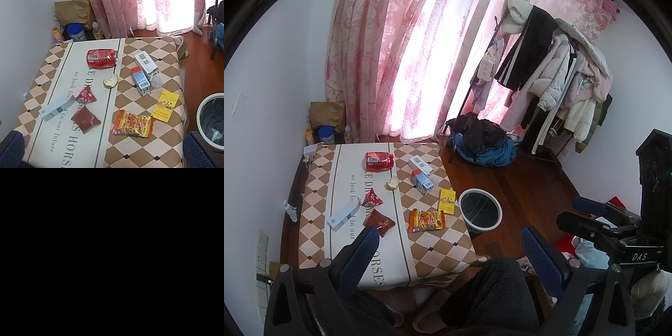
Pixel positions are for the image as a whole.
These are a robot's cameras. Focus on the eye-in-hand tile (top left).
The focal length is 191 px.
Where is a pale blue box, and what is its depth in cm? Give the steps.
Location: (55, 109)
Endpoints: (41, 117), (74, 96)
Size in pixels = sqrt((74 - 41)^2 + (117 - 96)^2) = 39 px
Real size ≈ 12.8 cm
Distance from the camera = focal length * real size / size in pixels = 191 * 12.8 / 39 = 62.7 cm
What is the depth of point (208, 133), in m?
0.816
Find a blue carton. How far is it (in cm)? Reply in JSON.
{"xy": [141, 80], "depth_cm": 56.2}
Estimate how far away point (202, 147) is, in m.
0.087
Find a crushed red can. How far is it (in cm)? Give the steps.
Location: (101, 59)
Endpoints: (86, 59), (116, 59)
Size in pixels = 116 - 86 = 30 px
Real size ≈ 10.7 cm
Distance from the camera = focal length * real size / size in pixels = 191 * 10.7 / 30 = 68.1 cm
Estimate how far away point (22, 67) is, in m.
1.107
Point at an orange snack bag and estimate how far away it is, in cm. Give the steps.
Location: (131, 123)
Endpoints: (130, 136), (135, 114)
Size in pixels = sqrt((135 - 130)^2 + (136 - 114)^2) = 23 px
Real size ≈ 6.2 cm
Distance from the camera = focal length * real size / size in pixels = 191 * 6.2 / 23 = 51.5 cm
